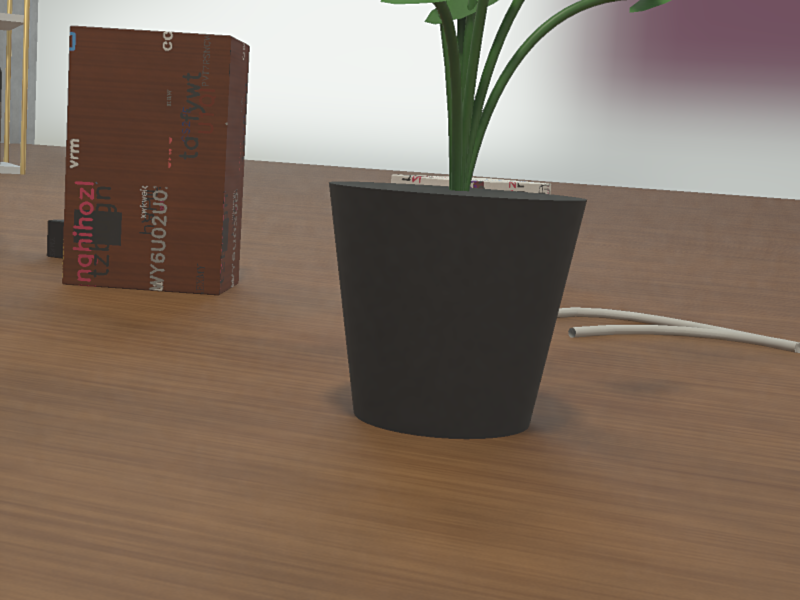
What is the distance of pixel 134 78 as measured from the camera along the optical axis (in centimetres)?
73.1

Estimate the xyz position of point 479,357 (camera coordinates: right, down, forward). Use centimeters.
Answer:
(2.7, 2.0, 40.6)

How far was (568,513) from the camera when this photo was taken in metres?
0.335

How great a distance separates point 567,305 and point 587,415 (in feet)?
1.155

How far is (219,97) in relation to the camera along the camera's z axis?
73.0 centimetres

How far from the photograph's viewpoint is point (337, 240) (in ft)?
1.399

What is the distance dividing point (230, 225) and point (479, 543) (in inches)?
19.38

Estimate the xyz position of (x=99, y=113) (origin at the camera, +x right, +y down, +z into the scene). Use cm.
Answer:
(-18.7, -11.6, 73.4)

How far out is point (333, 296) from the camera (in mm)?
779

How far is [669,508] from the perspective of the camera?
1.137 feet

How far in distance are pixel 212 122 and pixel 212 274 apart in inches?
3.73

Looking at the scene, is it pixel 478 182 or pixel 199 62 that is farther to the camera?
pixel 478 182

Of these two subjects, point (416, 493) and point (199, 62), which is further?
point (199, 62)

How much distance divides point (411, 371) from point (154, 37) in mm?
400

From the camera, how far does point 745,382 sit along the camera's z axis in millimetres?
561

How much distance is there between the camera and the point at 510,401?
0.418 m

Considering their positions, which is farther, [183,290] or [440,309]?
[183,290]
